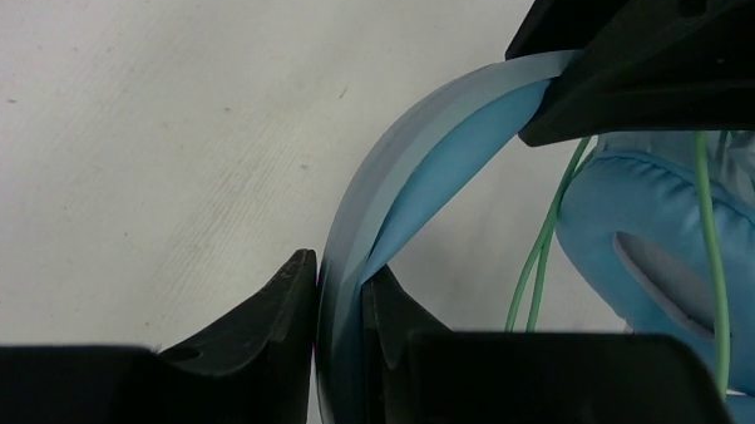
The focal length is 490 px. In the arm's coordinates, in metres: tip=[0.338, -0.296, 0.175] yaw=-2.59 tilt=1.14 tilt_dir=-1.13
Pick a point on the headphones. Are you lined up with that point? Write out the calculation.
Headphones: at (631, 215)
Where the gripper would land if it went straight down: (337, 261)
Offset right in the picture ≈ 0.108 m
Offset up in the picture ≈ 0.019 m
Picture right, in the arm's axes = (cos(yaw), sin(yaw)) = (cos(-2.59), sin(-2.59)) = (-0.852, -0.524)
Picture up, in the arm's axes = (-sin(yaw), cos(yaw)) = (0.524, -0.852)
Move = offset right · picture right + offset up · picture up = 0.108 · (-0.852, -0.524) + 0.019 · (0.524, -0.852) = (-0.082, -0.073) m
Target = tip + move = (0.338, -0.296) + (-0.082, -0.073) = (0.256, -0.369) m
Distance to move = √((-0.082)² + (-0.073)²) = 0.110 m
Lined up (within 0.02 m)? 0.110 ≥ 0.02, so no
